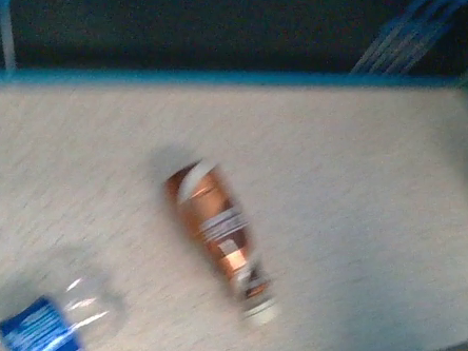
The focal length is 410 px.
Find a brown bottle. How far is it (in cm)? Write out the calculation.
Location: (219, 236)
Opposite edges: (183, 168), (269, 320)
Size in the image = sqrt((269 - 183)^2 + (320 - 168)^2) = 175 px
Actual size ≈ 16.3 cm
Depth = focal length * actual size / size in the image = 410 * 16.3 / 175 = 38.2 cm
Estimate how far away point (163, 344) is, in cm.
36.9
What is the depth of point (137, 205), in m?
0.423
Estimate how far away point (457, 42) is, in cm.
66.3
